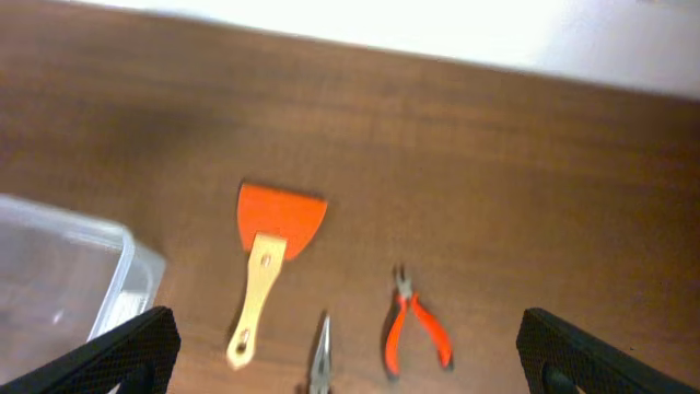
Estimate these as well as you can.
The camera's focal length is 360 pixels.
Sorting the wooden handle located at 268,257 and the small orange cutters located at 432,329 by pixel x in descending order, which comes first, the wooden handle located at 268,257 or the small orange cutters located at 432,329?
the small orange cutters
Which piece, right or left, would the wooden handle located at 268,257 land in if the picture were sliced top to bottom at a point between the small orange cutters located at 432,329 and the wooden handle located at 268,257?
left
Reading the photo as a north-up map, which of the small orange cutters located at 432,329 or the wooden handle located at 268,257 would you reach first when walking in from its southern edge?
the small orange cutters
